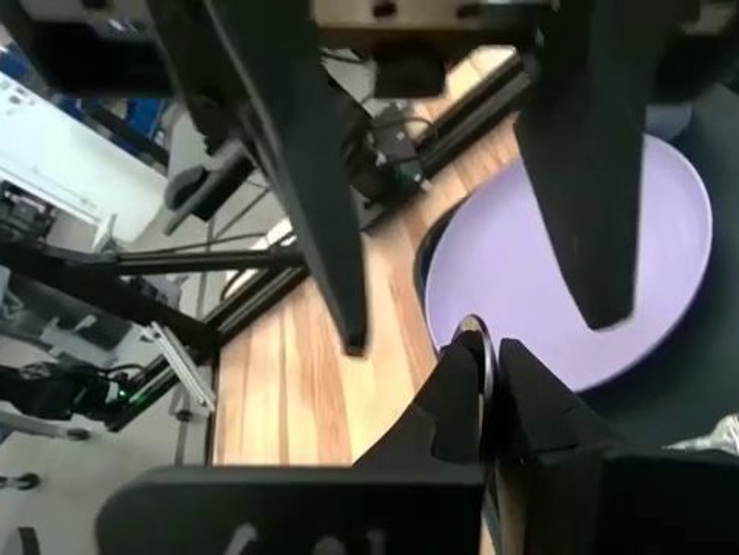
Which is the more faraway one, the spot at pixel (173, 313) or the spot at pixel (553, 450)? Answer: The spot at pixel (173, 313).
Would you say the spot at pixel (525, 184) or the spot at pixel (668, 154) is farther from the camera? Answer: The spot at pixel (525, 184).
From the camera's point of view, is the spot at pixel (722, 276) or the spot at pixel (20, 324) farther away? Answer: The spot at pixel (20, 324).
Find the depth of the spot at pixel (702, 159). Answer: Approx. 38.6cm.
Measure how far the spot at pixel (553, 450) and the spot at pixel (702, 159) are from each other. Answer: Approx. 43.2cm.
